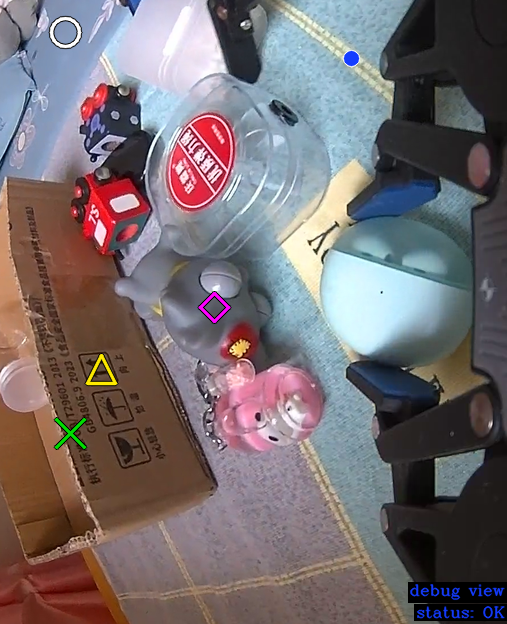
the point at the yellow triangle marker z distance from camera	22 cm.
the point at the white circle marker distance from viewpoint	68 cm.
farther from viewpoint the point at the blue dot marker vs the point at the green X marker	The point at the green X marker.
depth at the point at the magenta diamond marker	17 cm.
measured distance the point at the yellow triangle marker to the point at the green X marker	5 cm.
